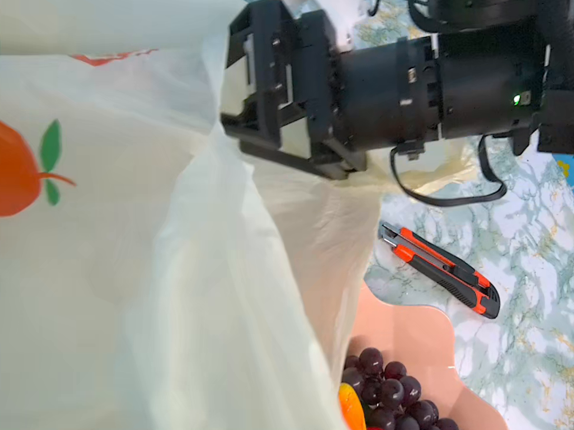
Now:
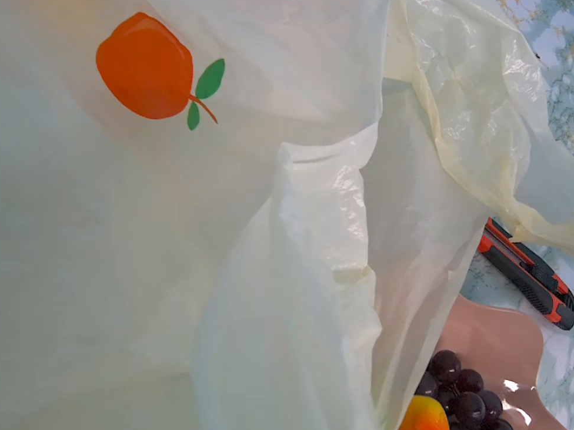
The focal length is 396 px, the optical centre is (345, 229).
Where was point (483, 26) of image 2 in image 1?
hidden
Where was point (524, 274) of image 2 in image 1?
[446, 274]
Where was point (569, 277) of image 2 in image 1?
[492, 273]
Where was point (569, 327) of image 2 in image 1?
[494, 316]
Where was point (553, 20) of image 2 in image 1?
hidden
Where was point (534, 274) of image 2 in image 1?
[456, 273]
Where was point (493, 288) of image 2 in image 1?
[422, 292]
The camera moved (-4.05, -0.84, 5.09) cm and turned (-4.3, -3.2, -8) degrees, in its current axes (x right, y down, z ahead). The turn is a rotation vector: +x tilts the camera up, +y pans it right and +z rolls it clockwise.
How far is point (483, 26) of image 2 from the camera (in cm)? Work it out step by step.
Same point in image 1: hidden, so can't triangulate
Estimated depth ≈ 21.1 cm
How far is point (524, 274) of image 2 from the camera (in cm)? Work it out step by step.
Same point in image 1: (446, 274)
Lens distortion: small
With the camera's turn undone = (446, 274) rotated by (4.3, 3.2, 8) degrees = (464, 260)
Disparity in x = 464 - 524 = -60 px
Pixels from centre = 464 - 345 = 119 px
Depth = (focal length · move right - pixels from centre · move ahead) / disparity = (396 · (-4.05) - 119 · 5.09) / (-60) = (-1603.8 - 605.71) / (-60) = -2209.51 / (-60) = 36.8 cm
